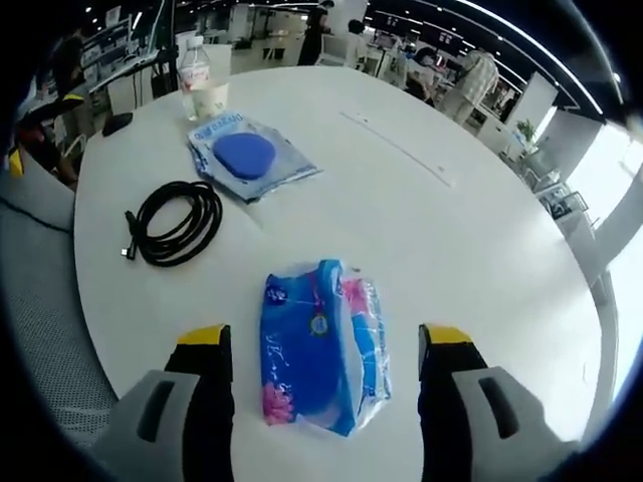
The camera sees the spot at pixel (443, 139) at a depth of 50.3 cm.
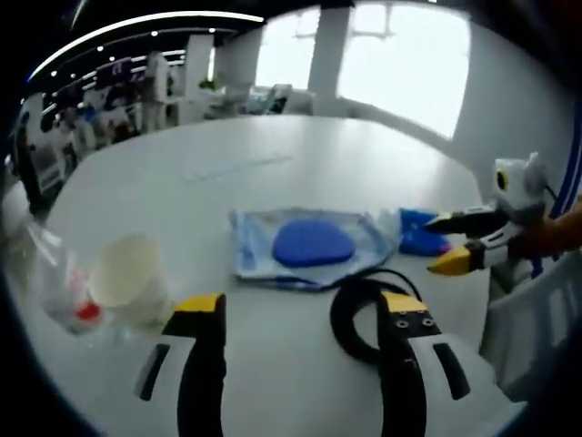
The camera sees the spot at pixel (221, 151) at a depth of 49.0 cm.
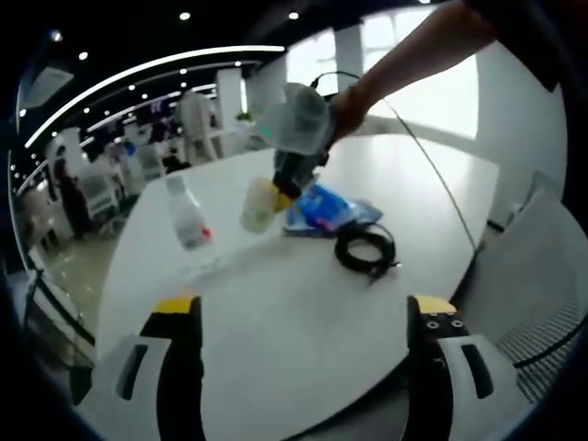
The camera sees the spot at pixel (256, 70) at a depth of 468.9 cm.
